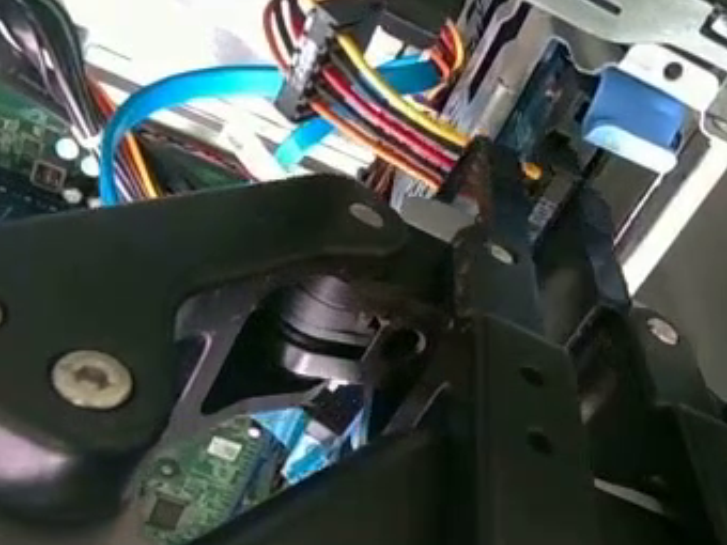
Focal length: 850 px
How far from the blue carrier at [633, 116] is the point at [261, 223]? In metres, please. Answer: 0.074 m
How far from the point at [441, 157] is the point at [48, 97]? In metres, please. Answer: 0.141 m
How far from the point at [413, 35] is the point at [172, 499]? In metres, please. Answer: 0.341 m
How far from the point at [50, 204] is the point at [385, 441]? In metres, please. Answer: 0.268 m
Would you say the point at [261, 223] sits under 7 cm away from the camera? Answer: no
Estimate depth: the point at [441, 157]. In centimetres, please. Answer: 15.2 cm
